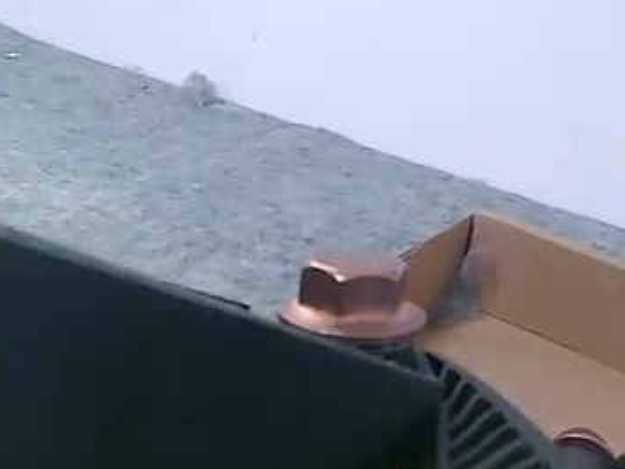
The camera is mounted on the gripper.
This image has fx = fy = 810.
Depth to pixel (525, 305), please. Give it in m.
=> 0.30 m
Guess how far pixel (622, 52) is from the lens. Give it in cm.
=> 38 cm
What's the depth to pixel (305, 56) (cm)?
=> 49 cm
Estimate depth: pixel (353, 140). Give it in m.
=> 0.49 m
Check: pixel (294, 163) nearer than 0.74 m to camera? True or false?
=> True
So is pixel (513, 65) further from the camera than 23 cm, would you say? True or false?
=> True
